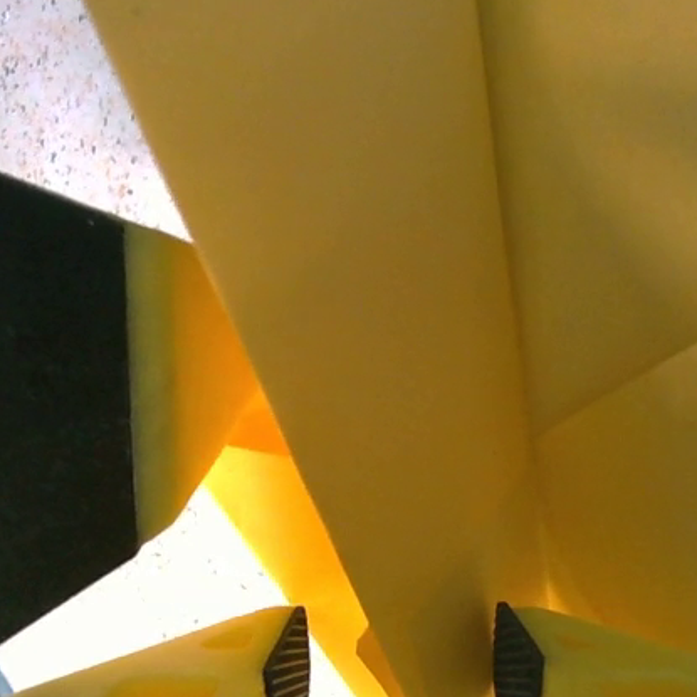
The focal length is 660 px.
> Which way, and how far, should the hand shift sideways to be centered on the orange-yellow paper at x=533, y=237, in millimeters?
Right 20 mm.
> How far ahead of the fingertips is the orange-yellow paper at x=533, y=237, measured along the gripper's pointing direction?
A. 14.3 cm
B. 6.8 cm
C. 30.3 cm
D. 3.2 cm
D
